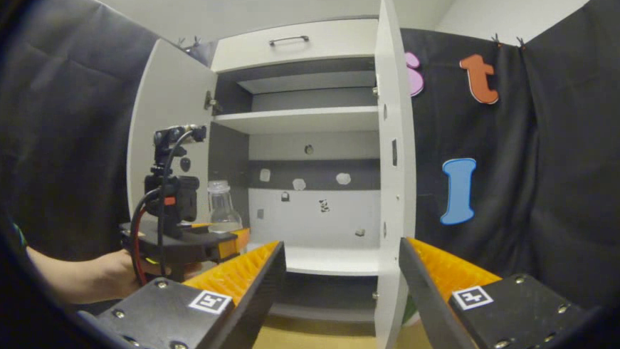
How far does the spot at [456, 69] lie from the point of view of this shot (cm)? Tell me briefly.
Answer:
The spot at [456, 69] is at a depth of 77.7 cm.
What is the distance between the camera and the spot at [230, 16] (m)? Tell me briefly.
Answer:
The estimated depth of the spot at [230, 16] from the camera is 1.951 m.
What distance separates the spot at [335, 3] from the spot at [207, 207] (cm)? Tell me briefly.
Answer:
The distance from the spot at [335, 3] to the spot at [207, 207] is 252.7 cm.
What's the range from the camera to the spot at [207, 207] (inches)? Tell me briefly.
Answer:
In this image, the depth of the spot at [207, 207] is roughly 24.3 in.
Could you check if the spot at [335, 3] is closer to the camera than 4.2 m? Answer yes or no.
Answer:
Yes.
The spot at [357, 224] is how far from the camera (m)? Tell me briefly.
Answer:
Along the camera's viewing axis, the spot at [357, 224] is 0.809 m out.
